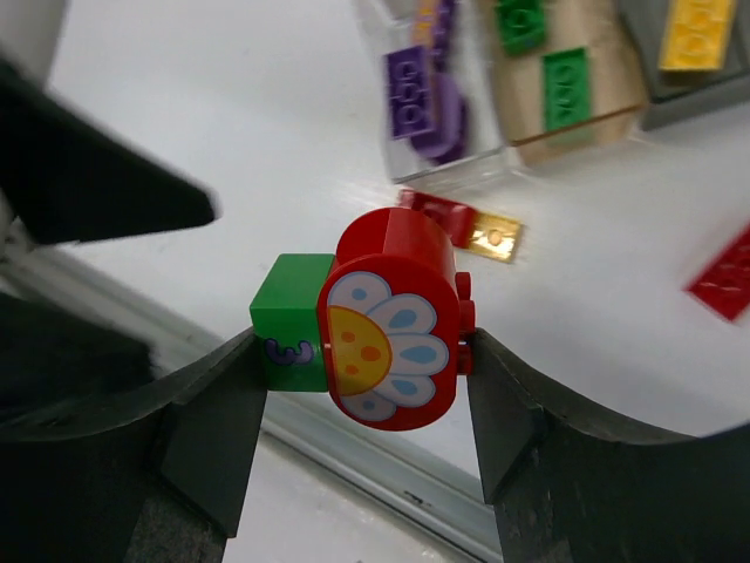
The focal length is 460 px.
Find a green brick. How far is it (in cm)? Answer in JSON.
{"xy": [285, 304], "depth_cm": 12.6}
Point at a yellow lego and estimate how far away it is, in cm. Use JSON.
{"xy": [699, 24], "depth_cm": 28.4}
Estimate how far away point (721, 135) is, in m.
0.299
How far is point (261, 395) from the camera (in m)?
0.137
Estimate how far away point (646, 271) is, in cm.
31.2
